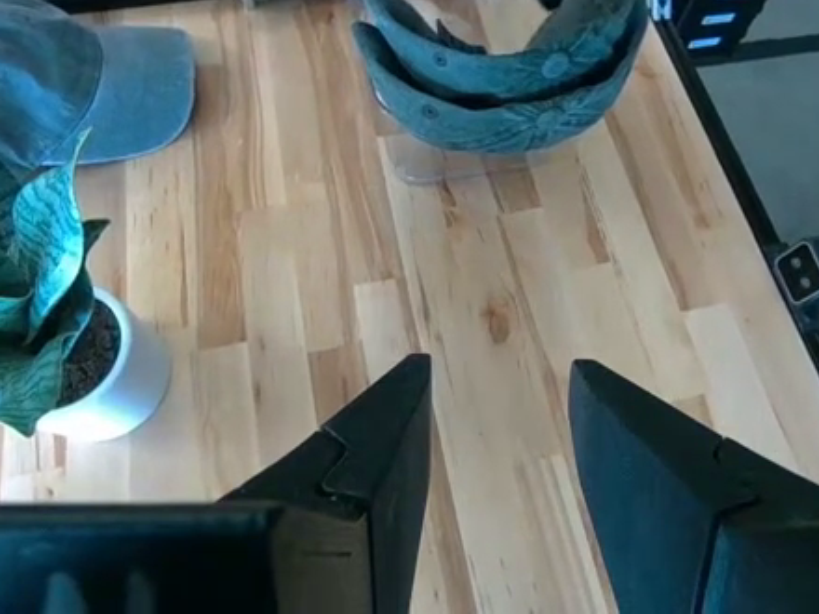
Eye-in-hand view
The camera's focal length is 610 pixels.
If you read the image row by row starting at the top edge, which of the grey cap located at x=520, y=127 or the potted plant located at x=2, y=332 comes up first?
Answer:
the grey cap
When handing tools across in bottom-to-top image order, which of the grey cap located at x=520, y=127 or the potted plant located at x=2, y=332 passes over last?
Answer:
the grey cap
